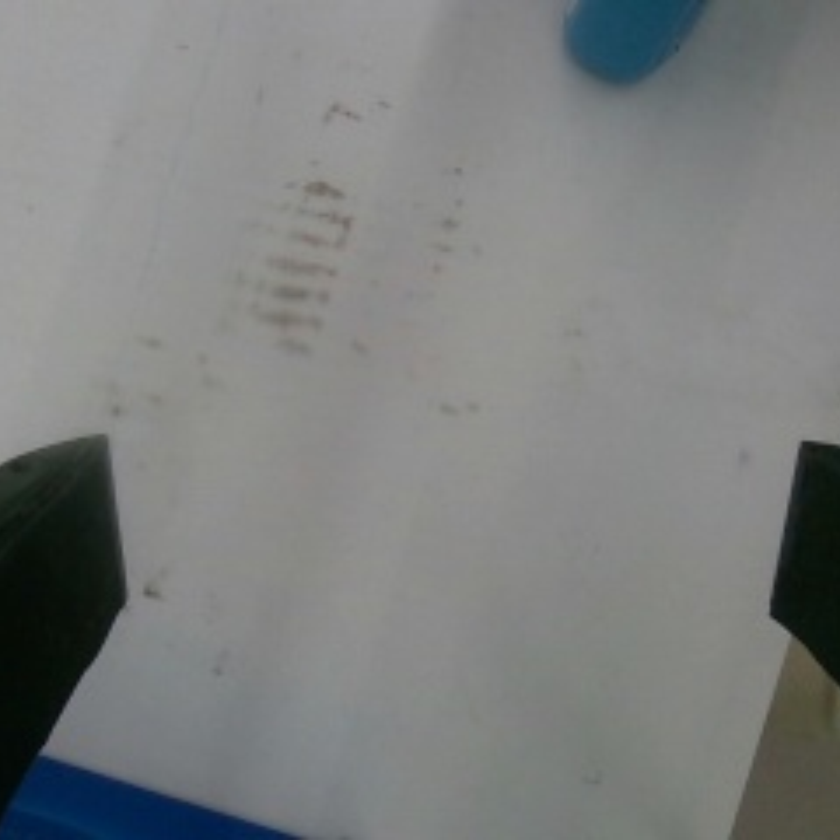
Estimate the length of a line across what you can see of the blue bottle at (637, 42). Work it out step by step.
Real span: about 4.1 cm
Endpoints: (568, 42), (677, 42)
Apparent span = 677 - 568 = 109 px
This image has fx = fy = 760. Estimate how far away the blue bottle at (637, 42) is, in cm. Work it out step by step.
Distance = focal length * real span / apparent span = 760 * 4.1 / 109 = 28.6 cm
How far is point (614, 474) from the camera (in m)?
0.31
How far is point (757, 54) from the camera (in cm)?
31.3
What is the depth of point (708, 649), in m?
0.31
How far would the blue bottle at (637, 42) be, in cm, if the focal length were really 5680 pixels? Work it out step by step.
Distance = focal length * real span / apparent span = 5680 * 4.1 / 109 = 213.7 cm
